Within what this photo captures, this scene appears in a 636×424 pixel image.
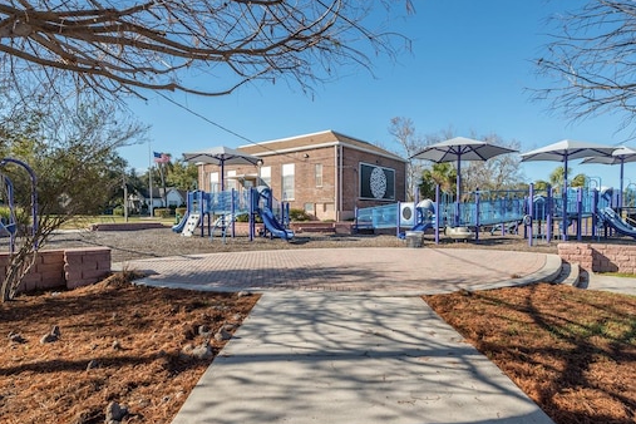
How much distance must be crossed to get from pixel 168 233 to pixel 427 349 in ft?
60.7

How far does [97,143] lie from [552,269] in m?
8.62

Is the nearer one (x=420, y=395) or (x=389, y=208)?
(x=420, y=395)

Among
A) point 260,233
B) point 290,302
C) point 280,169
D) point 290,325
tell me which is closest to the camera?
point 290,325

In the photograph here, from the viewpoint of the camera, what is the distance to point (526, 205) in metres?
15.2

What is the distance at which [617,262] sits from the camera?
8534 mm

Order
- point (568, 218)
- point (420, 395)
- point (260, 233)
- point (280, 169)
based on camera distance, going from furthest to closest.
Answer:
1. point (280, 169)
2. point (260, 233)
3. point (568, 218)
4. point (420, 395)

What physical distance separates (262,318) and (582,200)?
15.9 m

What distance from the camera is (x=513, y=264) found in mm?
8697

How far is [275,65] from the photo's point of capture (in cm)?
378

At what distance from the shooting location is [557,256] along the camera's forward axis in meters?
9.14

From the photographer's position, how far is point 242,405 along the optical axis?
255cm

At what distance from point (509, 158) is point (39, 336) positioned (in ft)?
131

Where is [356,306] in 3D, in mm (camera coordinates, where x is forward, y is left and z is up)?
(4995, -520, -1250)

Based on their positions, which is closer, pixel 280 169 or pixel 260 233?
pixel 260 233

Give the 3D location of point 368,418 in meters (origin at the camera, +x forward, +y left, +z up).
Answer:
(2.38, -0.32, -1.31)

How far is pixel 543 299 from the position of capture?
18.1 ft

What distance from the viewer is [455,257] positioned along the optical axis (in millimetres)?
10169

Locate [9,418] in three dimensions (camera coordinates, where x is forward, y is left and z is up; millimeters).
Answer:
(2456, 1916, -1290)

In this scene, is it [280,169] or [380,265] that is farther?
[280,169]

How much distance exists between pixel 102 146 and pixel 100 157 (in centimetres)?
34

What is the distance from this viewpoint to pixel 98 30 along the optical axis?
296cm

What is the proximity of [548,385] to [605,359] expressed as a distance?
1.00 metres
